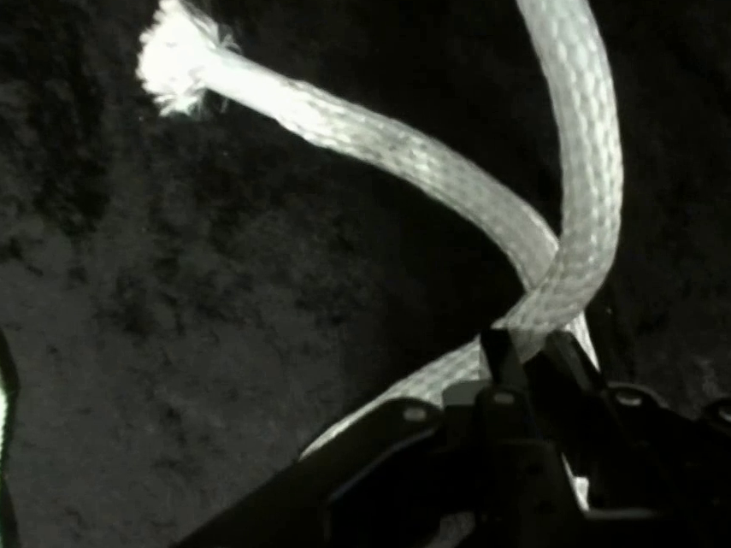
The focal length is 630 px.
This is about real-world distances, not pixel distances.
The estimated distance from the point at [334, 370] to the point at [140, 467] is 3 in.
The range from the camera to the point at [583, 115] is 5 in.
In this image, the depth of the point at [160, 316] is roughly 8 in.
The camera sees the point at [140, 467] at a depth of 8 in.
